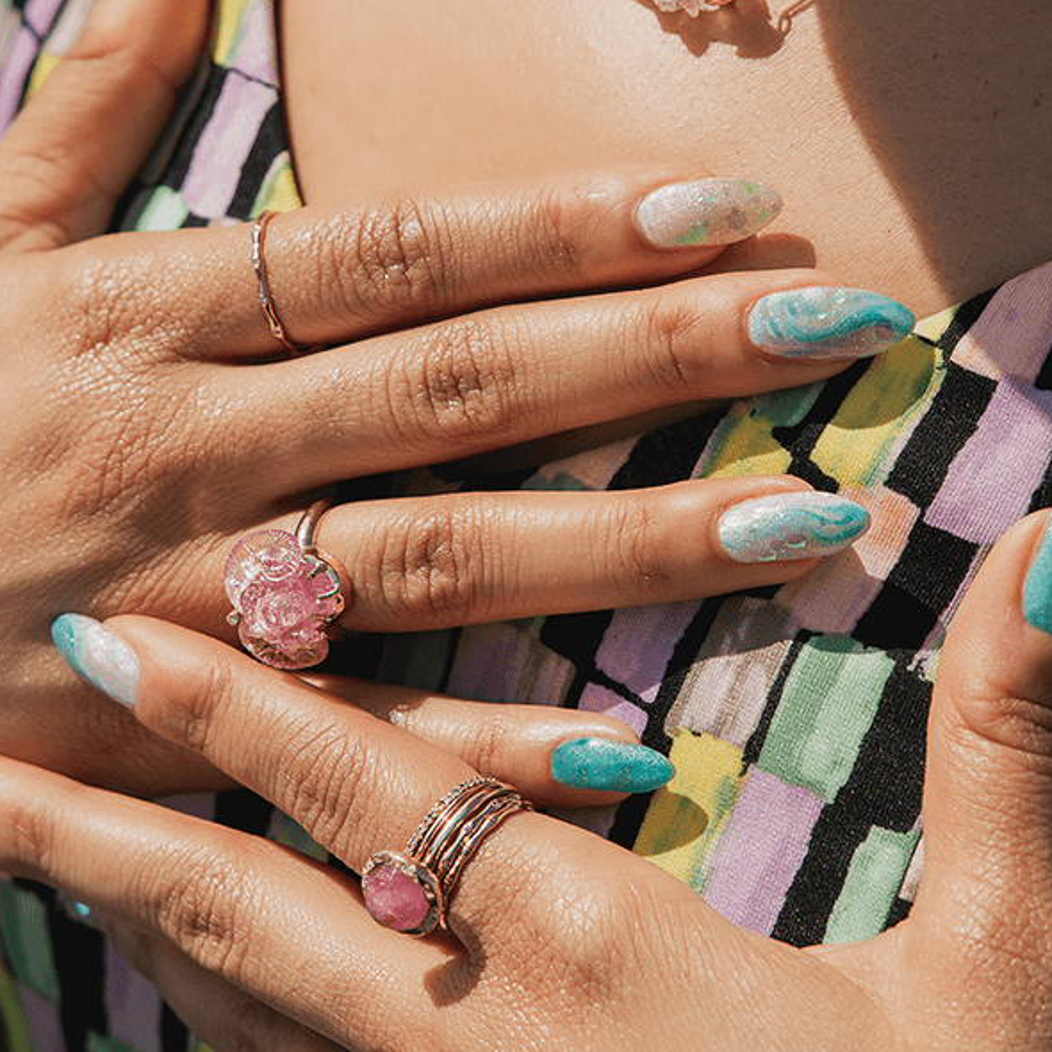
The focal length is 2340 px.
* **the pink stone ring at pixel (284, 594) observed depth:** 10.9 in
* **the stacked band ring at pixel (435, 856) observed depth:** 10.3 in
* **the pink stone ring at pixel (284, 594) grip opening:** 0.6 in
